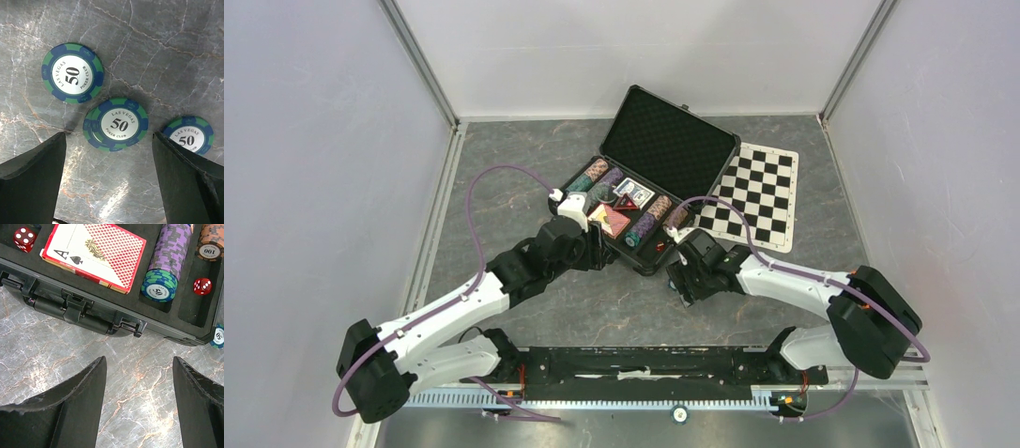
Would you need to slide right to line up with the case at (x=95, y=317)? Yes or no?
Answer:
no
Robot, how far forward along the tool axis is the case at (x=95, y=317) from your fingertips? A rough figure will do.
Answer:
about 9 cm
